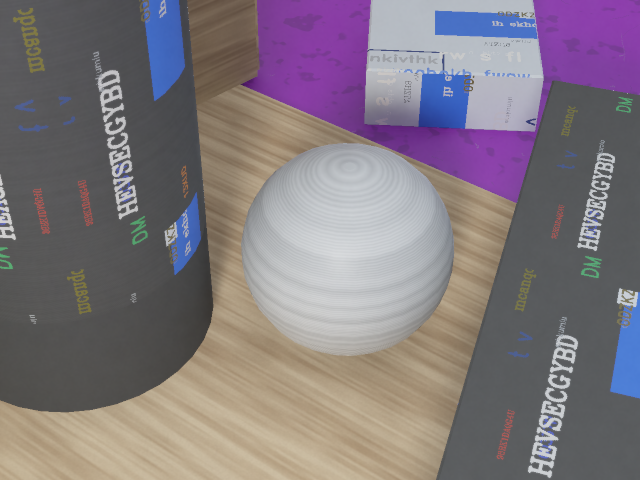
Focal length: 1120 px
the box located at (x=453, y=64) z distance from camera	44.5 centimetres.
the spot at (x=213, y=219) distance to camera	41.5 centimetres.
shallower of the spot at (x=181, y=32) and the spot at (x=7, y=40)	The spot at (x=7, y=40).
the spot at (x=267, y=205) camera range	33.6 centimetres.
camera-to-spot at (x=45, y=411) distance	34.8 centimetres.
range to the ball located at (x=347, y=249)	32.1 centimetres.
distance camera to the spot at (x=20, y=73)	26.5 centimetres.
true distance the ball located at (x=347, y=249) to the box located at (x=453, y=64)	15.1 centimetres.
